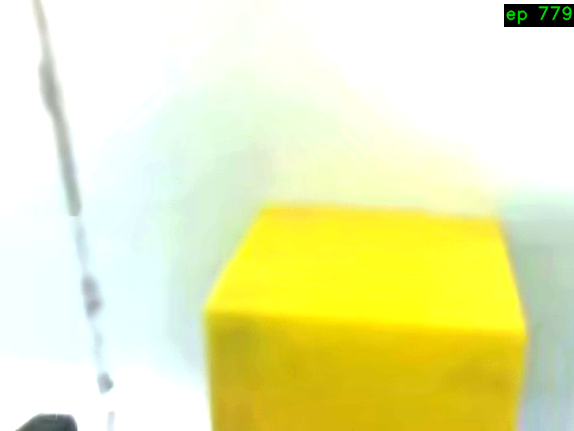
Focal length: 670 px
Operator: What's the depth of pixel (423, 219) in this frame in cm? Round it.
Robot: 15
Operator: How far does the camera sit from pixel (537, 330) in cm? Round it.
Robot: 16
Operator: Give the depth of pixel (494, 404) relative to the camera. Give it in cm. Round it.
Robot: 11
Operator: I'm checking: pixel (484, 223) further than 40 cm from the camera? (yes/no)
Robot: no
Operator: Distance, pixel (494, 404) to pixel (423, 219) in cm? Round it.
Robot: 5
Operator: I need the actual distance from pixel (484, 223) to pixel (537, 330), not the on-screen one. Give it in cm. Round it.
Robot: 3
